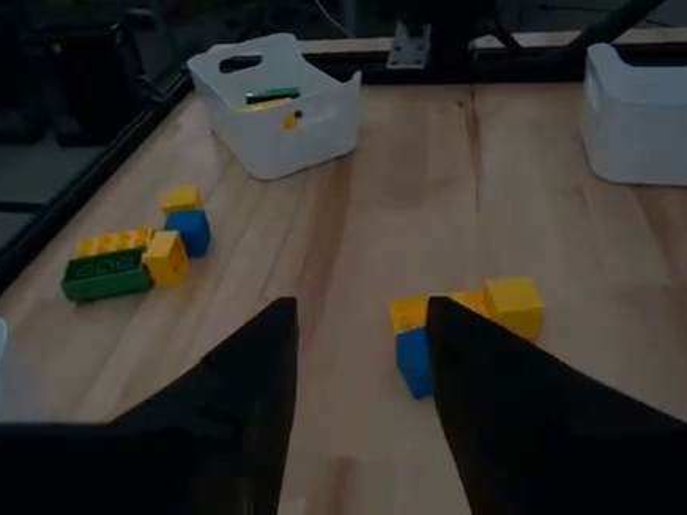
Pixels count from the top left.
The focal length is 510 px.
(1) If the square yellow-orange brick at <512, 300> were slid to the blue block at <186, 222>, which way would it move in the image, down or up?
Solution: up
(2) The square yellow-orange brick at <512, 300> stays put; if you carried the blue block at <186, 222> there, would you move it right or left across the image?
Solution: right
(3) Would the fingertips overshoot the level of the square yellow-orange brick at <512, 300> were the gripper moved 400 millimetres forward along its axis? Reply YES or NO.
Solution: YES
